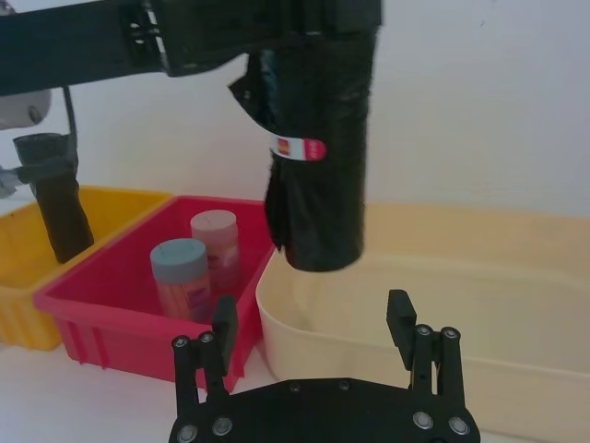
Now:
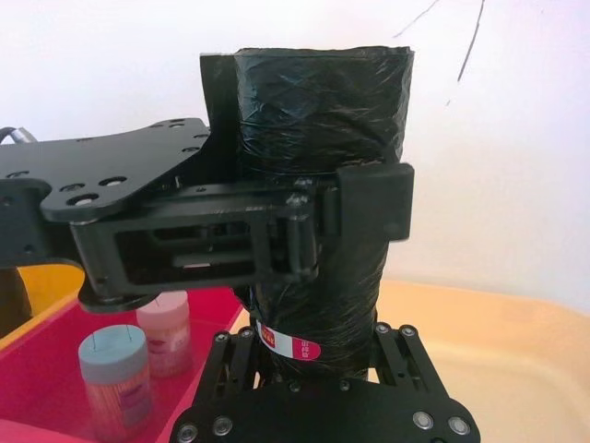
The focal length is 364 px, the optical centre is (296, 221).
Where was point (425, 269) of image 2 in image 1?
[456, 195]
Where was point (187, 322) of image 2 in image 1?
[236, 242]
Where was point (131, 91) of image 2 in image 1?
hidden
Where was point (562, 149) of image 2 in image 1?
out of view
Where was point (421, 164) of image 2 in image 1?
hidden
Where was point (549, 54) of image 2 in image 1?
out of view
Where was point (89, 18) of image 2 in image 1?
out of view
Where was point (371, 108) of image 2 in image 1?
moved
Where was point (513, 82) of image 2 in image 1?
out of view
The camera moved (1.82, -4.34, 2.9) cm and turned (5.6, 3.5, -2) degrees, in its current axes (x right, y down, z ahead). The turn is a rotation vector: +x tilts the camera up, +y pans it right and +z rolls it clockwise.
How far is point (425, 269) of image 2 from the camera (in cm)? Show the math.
Match in image 1: (456, 195)
Lens distortion: small
Corrected for the turn = (456, 195) rotated by (-5.6, -3.5, 2) degrees = (430, 236)
Disparity in y = 236 - 269 = -33 px
Pixels from centre = 236 - 221 = 15 px
Depth = (focal length · move down - pixels from centre · move ahead) / disparity = (364 · (-4.34) - 15 · 2.9) / (-33) = (-1579.76 - 43.5) / (-33) = -1623.26 / (-33) = 49.2 cm
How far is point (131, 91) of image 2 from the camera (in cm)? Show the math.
Match in image 1: hidden, so can't triangulate
Depth by eye ≈ 46.6 cm
